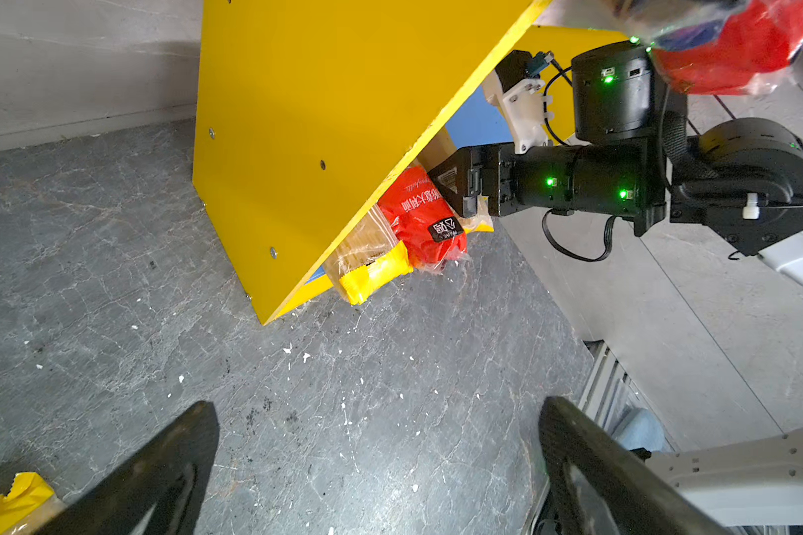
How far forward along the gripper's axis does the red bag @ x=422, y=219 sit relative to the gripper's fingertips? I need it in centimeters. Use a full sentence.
The remaining forward travel before the fingers are even with the red bag @ x=422, y=219 is 25.4 cm.

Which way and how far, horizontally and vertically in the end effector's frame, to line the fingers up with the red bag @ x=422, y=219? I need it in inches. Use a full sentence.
The gripper should go 1.9 in to the right and 2.3 in down.

